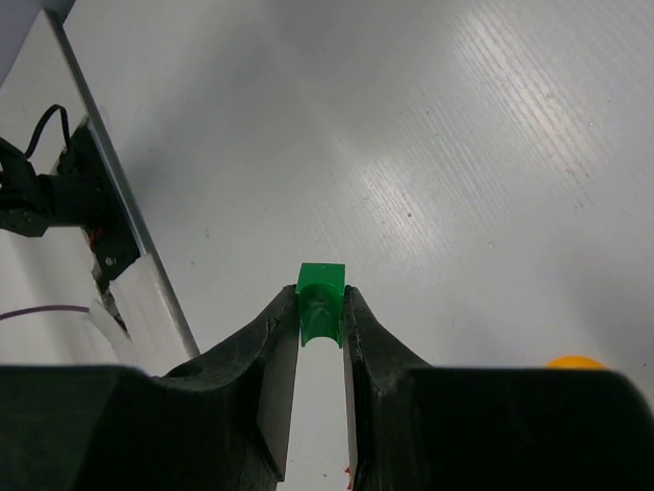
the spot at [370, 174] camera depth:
12.8 inches
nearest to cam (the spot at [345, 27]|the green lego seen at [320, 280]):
the green lego seen at [320, 280]
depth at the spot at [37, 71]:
23.1 inches
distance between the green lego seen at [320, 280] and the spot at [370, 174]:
8.0 inches
